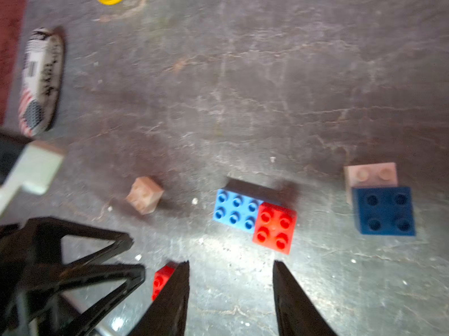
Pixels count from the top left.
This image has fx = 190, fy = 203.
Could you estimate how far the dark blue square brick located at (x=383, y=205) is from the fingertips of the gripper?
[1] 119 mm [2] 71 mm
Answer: [1]
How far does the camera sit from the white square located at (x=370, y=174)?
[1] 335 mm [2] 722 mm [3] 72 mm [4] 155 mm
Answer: [4]
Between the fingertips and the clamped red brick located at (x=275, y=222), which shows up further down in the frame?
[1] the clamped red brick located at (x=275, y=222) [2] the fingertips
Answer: [2]
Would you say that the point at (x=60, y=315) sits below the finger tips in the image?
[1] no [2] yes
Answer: [2]
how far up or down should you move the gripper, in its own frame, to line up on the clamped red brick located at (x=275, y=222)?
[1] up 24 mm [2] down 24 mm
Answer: [2]
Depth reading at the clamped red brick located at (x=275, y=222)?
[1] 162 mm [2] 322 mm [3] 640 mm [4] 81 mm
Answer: [1]
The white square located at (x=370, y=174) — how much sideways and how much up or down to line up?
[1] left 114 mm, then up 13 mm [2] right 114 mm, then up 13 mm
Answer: [2]
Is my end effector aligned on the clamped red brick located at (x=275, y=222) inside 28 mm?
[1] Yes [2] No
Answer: [2]
